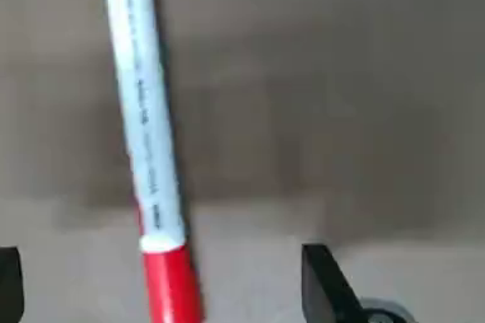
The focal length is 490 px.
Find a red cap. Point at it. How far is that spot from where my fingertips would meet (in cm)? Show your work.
Where the fingertips would meet: pixel (164, 267), depth ≈ 15.6 cm
Red cap: pixel (171, 298), depth ≈ 15.6 cm
Forward = object depth - fingertip depth = 15.6 - 15.6 = 0.0 cm
Right of the fingertips ≈ 0.2 cm
Down from the fingertips ≈ 1.0 cm
Total distance = √(forward² + right² + down²) = √(0.0² + 0.2² + 1.0²) = 1.0 cm
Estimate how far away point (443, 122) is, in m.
0.151
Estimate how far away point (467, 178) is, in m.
0.149
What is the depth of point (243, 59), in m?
0.164
